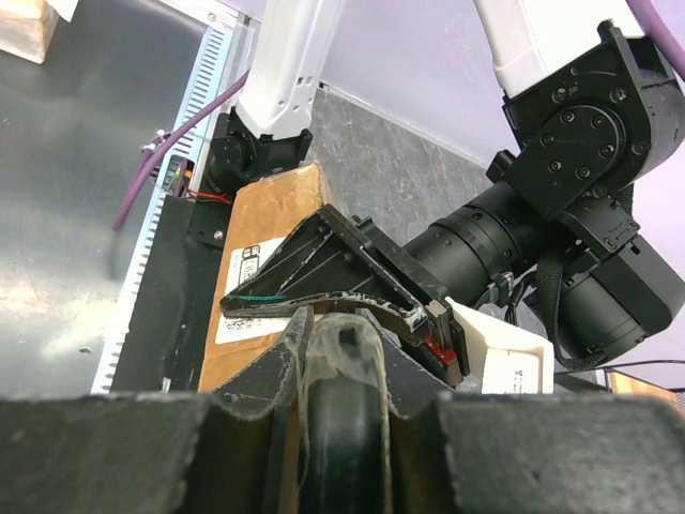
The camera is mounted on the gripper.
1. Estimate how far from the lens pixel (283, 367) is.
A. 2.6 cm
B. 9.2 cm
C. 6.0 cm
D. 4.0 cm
B
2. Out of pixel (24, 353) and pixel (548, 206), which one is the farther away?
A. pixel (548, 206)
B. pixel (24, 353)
B
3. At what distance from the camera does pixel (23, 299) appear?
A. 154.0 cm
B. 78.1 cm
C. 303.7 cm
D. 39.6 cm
D
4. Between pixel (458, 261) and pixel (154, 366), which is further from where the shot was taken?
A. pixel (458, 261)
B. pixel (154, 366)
B
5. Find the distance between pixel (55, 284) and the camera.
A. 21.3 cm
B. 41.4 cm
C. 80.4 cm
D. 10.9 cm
B
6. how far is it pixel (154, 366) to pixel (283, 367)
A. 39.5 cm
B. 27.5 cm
A
